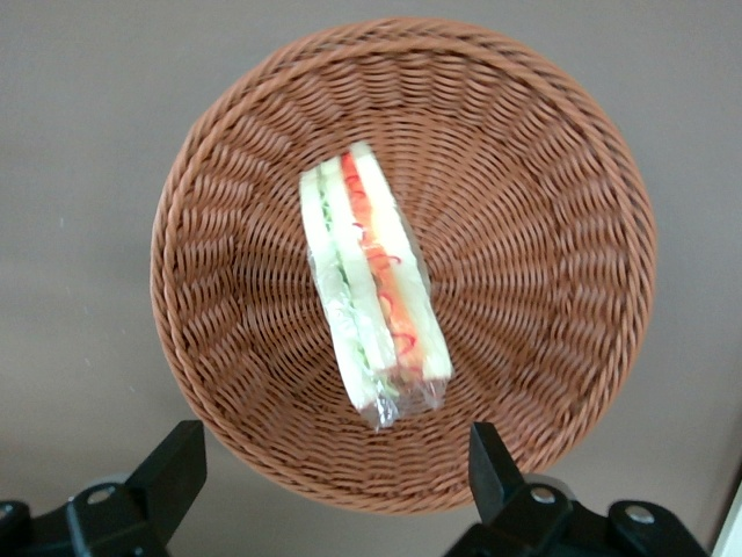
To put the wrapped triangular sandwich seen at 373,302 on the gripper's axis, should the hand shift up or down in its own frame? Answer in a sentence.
It's up in the gripper's frame.

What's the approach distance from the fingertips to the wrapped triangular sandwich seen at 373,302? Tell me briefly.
Approximately 4.8 cm.

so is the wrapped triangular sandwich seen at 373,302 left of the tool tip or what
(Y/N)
N

